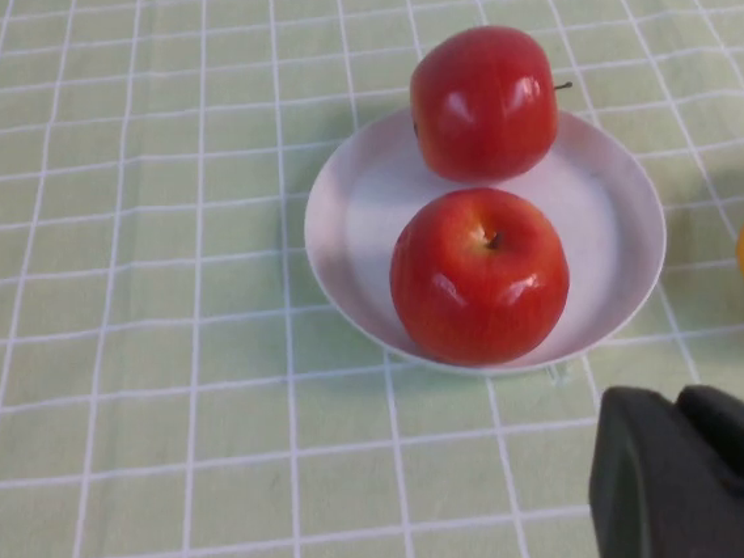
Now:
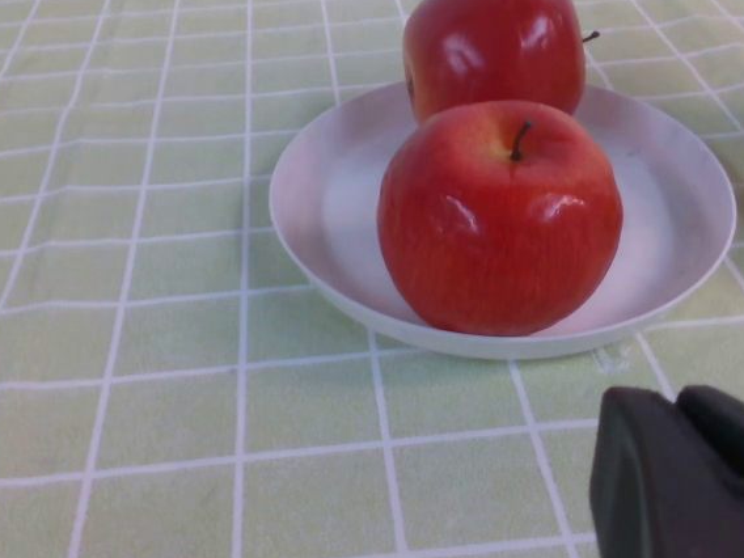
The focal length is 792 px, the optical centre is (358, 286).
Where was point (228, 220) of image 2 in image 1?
[270, 240]
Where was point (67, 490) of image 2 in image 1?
[176, 477]
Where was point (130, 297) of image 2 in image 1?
[201, 315]
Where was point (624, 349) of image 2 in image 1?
[568, 366]
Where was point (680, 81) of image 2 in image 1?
[647, 91]
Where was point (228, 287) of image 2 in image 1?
[275, 306]
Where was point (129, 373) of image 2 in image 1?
[208, 383]
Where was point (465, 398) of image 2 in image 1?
[453, 406]
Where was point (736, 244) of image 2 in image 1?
[667, 269]
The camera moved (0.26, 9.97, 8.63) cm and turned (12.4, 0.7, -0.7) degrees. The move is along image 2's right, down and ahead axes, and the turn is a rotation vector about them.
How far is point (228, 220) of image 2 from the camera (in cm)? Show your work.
In image 1: (270, 240)
Lens distortion: small
With the camera's turn undone = (270, 240) rotated by (-12.4, -0.7, 0.7) degrees = (259, 411)
Shift in y = 411 − 220 = 191 px
Pixels from centre = 411 − 286 = 125 px
Depth = (focal length × move down − pixels from centre × move ahead) / shift = (792 × 9.97 − 125 × 8.63) / 191 = (7896.24 − 1078.75) / 191 = 6817.49 / 191 = 35.7 cm
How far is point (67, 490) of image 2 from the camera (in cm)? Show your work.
In image 1: (176, 477)
Lens distortion: small
With the camera's turn undone = (176, 477) rotated by (-12.4, -0.7, 0.7) degrees = (147, 670)
Shift in y = 670 − 490 = 180 px
Pixels from centre = 670 − 286 = 384 px
Depth = (focal length × move down − pixels from centre × move ahead) / shift = (792 × 9.97 − 384 × 8.63) / 180 = (7896.24 − 3313.92) / 180 = 4582.32 / 180 = 25.5 cm
